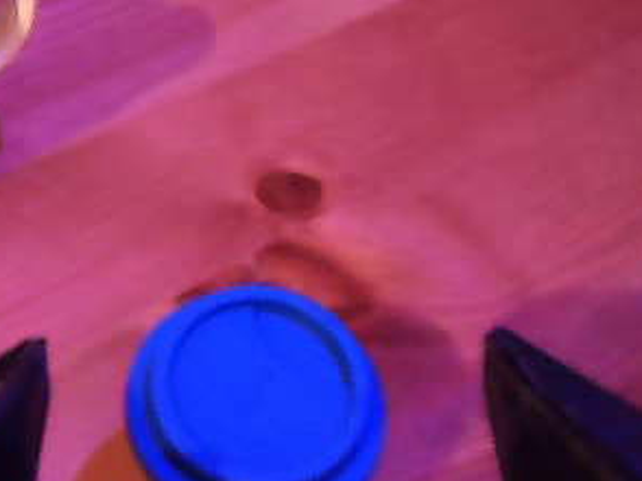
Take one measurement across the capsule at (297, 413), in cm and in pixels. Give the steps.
True size ≈ 3.5 cm
Edge pixels: (144, 467), (381, 384)
Size in pixels = √((381 − 144)² + (467 − 384)²) = 251 px
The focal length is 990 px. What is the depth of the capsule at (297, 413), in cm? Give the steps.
Depth = focal length × true size ÷ size in pixels = 990 × 3.5 ÷ 251 = 13.8 cm
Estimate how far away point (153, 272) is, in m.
0.197
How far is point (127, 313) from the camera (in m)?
0.190
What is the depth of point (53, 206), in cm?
20.6
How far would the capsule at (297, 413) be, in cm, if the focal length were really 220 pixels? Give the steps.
Depth = focal length × true size ÷ size in pixels = 220 × 3.5 ÷ 251 = 3.1 cm
